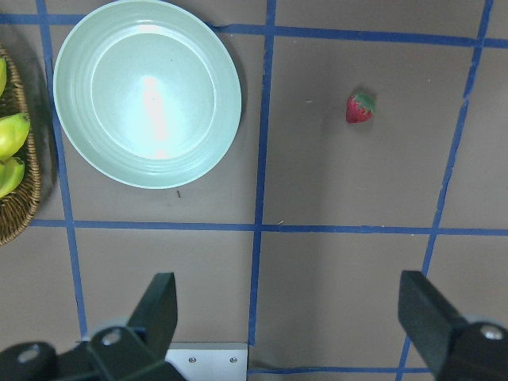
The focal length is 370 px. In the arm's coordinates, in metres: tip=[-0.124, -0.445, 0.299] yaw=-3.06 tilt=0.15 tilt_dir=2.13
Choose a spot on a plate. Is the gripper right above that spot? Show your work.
Plate: at (147, 94)
Where the gripper would land: (257, 139)
Gap right in the picture: about -0.122 m
Gap up in the picture: about 0.055 m
Picture right, in the arm's axes = (cos(yaw), sin(yaw)) = (cos(-3.06), sin(-3.06)) = (-0.997, -0.082)
Picture up, in the arm's axes = (-sin(yaw), cos(yaw)) = (0.082, -0.997)
Move = gap right * picture right + gap up * picture up = -0.122 * (-0.997, -0.082) + 0.055 * (0.082, -0.997) = (0.126, -0.045) m
Target = tip + move = (-0.124, -0.445) + (0.126, -0.045) = (0.002, -0.490) m
Length of the move = sqrt(0.126^2 + (-0.045)^2) = 0.134 m
Lined up (within 0.02 m)? 0.134 >= 0.02, so no
